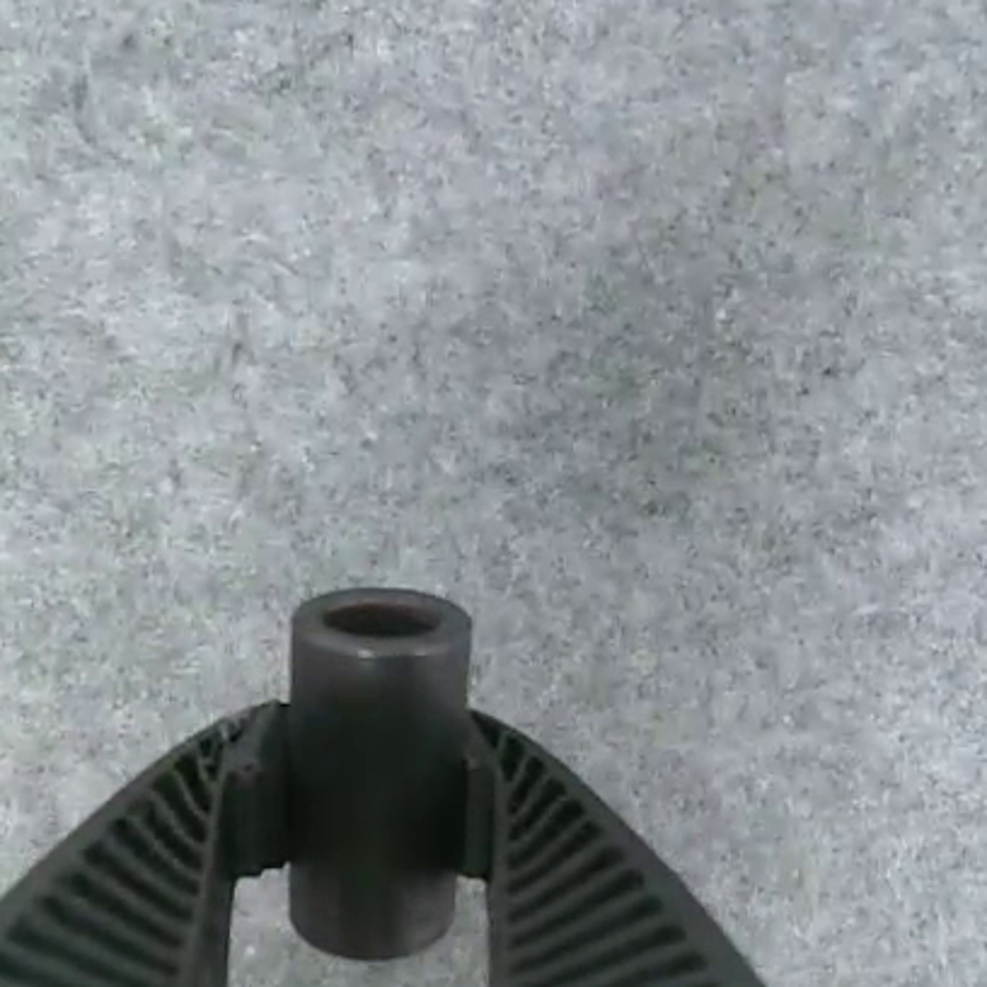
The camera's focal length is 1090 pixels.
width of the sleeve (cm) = 2.0
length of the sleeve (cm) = 4.4
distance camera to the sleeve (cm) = 11.9
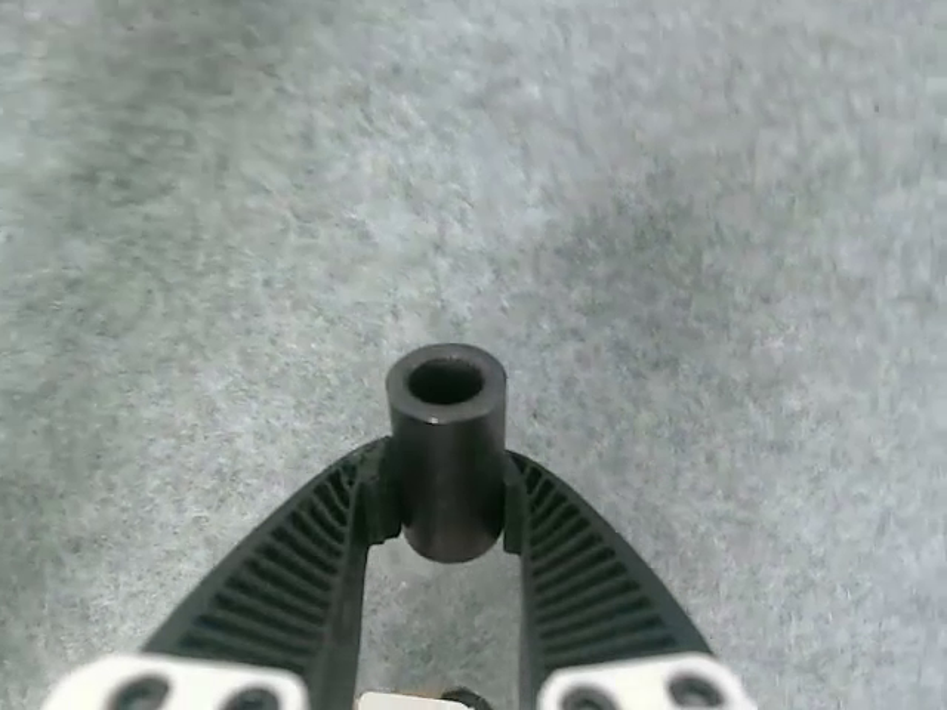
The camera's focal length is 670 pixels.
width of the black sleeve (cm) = 2.0
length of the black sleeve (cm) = 4.3
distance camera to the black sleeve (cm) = 11.3
